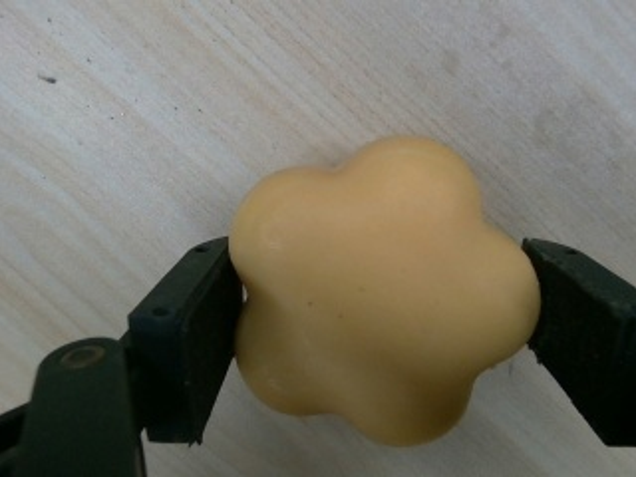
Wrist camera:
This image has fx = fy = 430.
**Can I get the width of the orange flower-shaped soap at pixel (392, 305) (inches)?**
2.3 inches

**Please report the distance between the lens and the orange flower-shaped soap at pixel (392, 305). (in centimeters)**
7.4 centimeters

